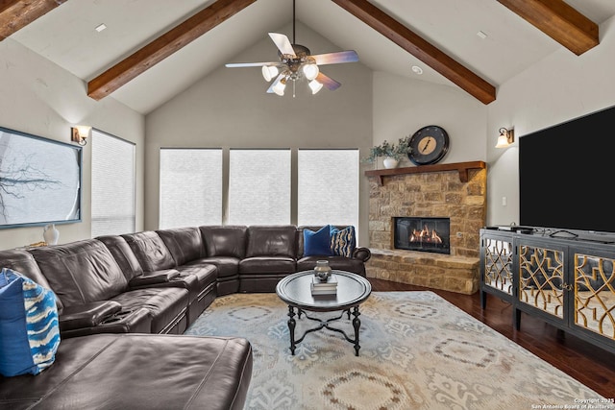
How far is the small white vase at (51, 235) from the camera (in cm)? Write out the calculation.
Edge pixels: (51, 223), (51, 245)
Actual span ≈ 20.9 cm
Span in pixels = 245 − 223 = 22 px
Focal length ≈ 290 px
Distance = focal length × actual span ÷ span in pixels = 290 × 20.9 ÷ 22 = 275.5 cm
